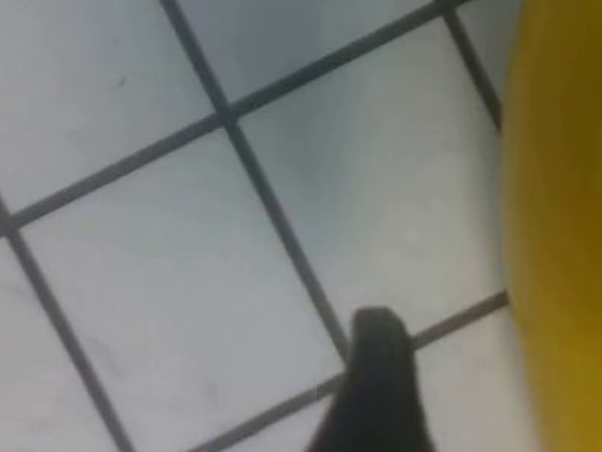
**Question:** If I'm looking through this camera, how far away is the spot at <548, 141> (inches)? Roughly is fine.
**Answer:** roughly 5 inches

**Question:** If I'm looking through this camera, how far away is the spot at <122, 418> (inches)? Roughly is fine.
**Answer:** roughly 6 inches

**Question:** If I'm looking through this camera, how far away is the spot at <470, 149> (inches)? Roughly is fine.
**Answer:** roughly 6 inches

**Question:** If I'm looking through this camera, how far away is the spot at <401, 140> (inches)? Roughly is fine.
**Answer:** roughly 6 inches

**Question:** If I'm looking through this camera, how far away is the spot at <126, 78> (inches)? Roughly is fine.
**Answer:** roughly 6 inches

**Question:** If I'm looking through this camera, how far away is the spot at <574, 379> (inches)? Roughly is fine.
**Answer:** roughly 5 inches

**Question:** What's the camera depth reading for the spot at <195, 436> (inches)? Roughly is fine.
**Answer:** roughly 6 inches

